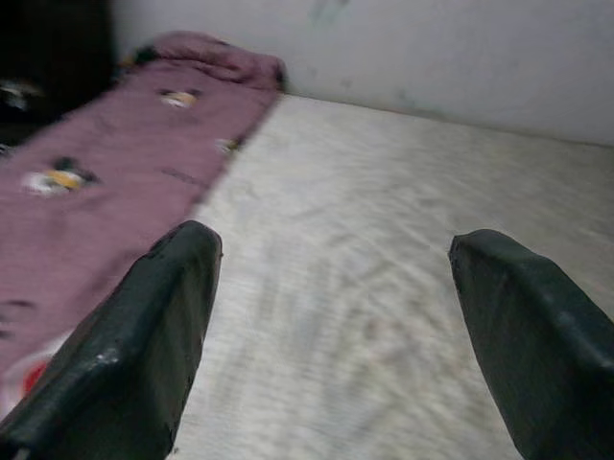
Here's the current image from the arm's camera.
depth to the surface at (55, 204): 0.666 m.
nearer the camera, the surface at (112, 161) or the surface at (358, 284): The surface at (358, 284).
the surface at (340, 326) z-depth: 0.546 m.
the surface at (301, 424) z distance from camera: 0.430 m.
